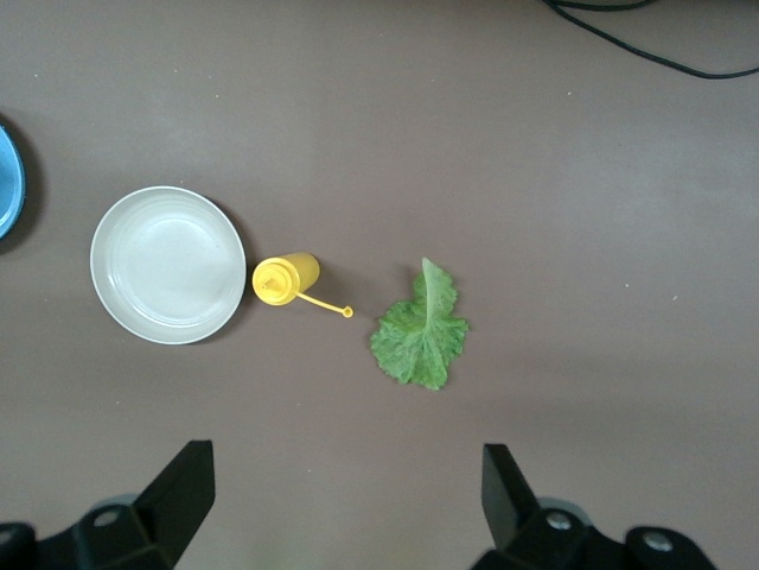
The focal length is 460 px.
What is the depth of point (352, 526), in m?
0.640
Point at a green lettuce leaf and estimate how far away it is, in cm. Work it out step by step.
Position in the image: (418, 339)
Endpoints: (394, 377), (455, 290)
Apparent size = sqrt((455 - 394)**2 + (377 - 290)**2) = 106 px
True size ~ 13.9 cm
Distance = focal length * true size / apparent size = 460 * 13.9 / 106 = 60.3 cm
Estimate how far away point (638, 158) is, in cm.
56.3
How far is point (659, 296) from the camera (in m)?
0.585
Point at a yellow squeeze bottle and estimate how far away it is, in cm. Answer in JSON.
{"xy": [282, 278], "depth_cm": 44.3}
